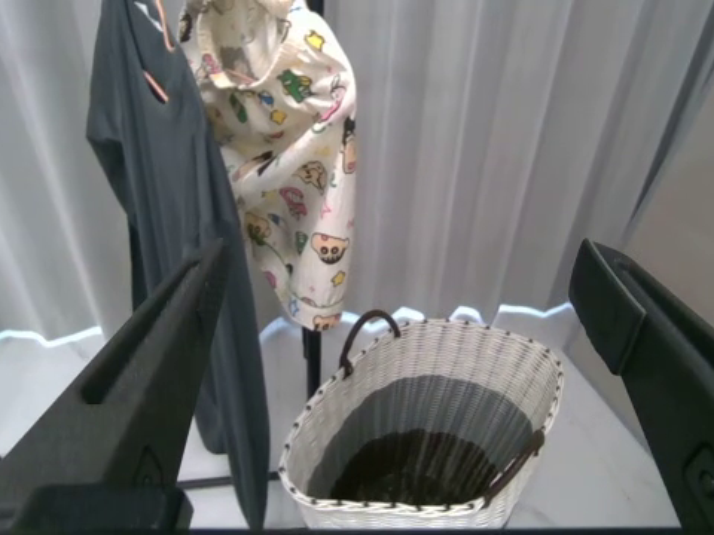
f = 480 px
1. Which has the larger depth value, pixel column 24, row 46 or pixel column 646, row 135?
Pixel column 646, row 135
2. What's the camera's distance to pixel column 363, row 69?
1.18 m
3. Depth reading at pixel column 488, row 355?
0.98 m
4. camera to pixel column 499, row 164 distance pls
1.39 m
